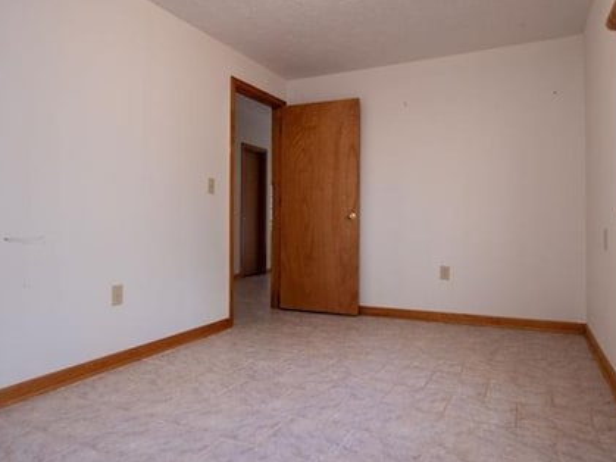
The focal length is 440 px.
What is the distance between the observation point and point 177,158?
2928 millimetres

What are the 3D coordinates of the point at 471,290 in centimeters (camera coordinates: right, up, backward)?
(131, -47, -357)

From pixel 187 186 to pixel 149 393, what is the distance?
1.42 metres

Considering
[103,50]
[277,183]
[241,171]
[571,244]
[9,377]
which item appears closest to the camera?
[9,377]

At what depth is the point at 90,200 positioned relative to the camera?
234 centimetres

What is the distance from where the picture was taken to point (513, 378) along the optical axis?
91.8 inches

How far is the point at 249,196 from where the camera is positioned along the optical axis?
6461 mm

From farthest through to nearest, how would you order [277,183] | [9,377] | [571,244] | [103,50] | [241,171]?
[241,171] → [277,183] → [571,244] → [103,50] → [9,377]

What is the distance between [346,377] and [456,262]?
1.69 m

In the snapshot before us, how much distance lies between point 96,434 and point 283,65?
10.3 feet

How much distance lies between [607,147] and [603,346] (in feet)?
3.61

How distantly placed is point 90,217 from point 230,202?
124 cm

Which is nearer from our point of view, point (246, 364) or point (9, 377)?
point (9, 377)

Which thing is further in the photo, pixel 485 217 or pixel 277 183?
pixel 277 183

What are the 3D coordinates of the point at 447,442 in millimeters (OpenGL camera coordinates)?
(521, -785, -1677)

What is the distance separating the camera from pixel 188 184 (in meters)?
3.04

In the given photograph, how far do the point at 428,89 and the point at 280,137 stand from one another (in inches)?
55.3

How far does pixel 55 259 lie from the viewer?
218cm

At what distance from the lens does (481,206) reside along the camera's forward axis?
3533mm

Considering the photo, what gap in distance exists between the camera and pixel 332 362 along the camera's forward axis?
102 inches

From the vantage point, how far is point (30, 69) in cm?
204

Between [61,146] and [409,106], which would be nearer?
[61,146]

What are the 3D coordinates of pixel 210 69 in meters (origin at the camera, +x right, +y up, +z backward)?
(-0.72, 1.20, -3.22)
